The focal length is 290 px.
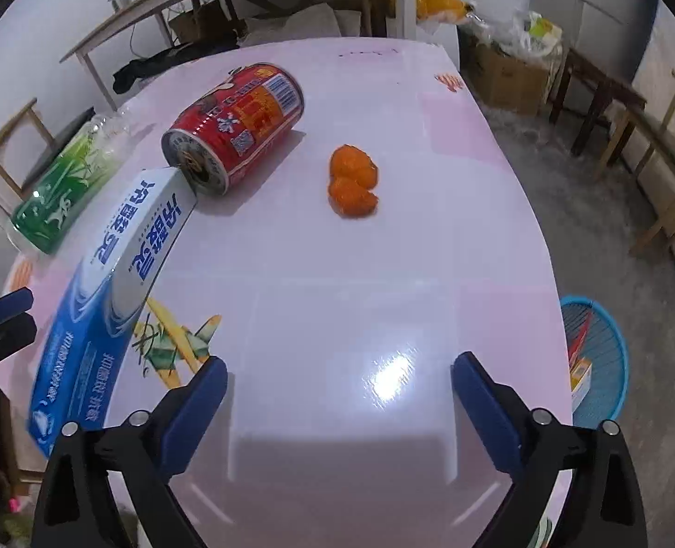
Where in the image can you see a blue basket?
[597,359]

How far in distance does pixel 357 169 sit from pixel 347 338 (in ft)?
0.325

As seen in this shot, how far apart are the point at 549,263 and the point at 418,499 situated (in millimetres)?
147

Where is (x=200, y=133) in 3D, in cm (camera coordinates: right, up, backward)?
(-7.7, 7.9, -13.3)

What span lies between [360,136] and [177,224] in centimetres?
14.7

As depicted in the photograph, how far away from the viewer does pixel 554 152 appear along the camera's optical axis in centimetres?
87.3

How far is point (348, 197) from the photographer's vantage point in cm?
15.7

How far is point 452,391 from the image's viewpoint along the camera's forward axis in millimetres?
110

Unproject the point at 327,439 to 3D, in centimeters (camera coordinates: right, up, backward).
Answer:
(-0.4, -6.9, -10.6)

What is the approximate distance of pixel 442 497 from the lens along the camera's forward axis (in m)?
0.087

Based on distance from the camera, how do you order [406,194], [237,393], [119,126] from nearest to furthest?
[237,393] < [406,194] < [119,126]

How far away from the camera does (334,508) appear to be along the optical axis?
90 millimetres

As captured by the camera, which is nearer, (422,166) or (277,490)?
(277,490)

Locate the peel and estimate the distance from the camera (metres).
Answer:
(353, 187), 0.159 metres

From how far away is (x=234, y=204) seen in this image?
17.8cm

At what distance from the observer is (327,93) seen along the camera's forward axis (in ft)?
0.807

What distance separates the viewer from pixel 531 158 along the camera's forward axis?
2.804ft

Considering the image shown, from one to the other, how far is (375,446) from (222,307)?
0.333ft

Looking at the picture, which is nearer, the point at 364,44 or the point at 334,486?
the point at 334,486
